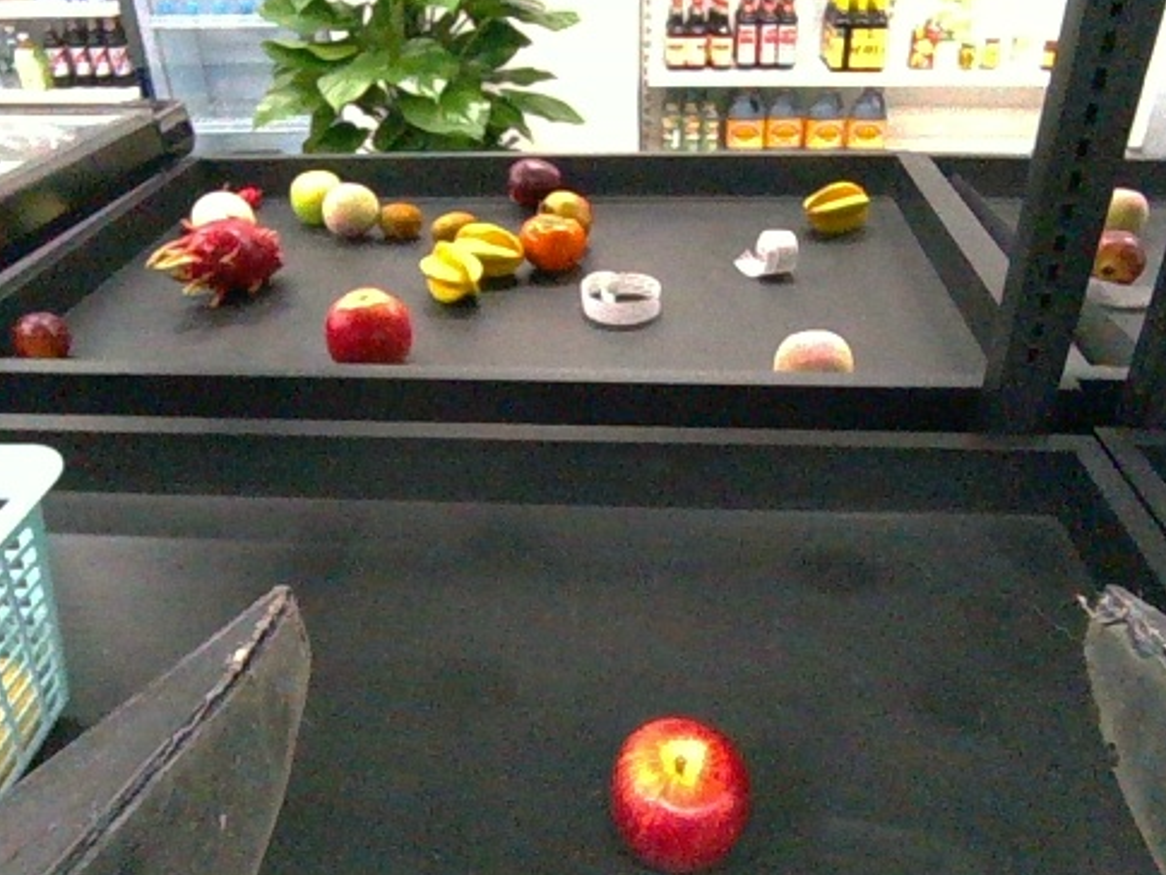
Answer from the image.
> the red apple at x=679, y=794 broader than 40 mm
Write 1 for yes and 0 for no.
1
> The red apple at x=679, y=794 — depth?
It's 526 mm away.
